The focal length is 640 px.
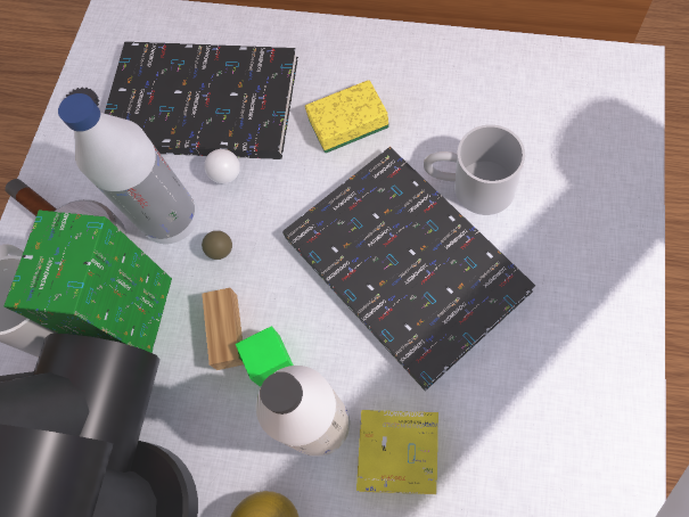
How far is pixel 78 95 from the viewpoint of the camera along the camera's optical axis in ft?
1.897

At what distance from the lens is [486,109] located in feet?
2.554

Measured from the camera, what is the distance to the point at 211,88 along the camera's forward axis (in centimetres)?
81.3

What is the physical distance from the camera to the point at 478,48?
0.814m

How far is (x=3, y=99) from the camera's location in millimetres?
1829

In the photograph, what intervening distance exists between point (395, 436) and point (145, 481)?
0.237 m

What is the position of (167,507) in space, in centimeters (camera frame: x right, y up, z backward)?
(-16.2, -23.1, -61.8)

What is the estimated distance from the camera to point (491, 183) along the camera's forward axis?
657 mm

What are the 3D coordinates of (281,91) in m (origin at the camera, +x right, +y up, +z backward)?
(-0.075, 0.204, -0.800)

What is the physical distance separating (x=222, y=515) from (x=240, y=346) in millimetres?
163

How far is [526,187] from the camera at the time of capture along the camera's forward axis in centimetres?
73.4

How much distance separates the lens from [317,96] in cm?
81.4

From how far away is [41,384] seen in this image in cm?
56.8

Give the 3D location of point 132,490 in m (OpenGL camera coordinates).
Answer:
(-0.183, -0.202, -0.584)

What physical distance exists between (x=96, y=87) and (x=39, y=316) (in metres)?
0.382
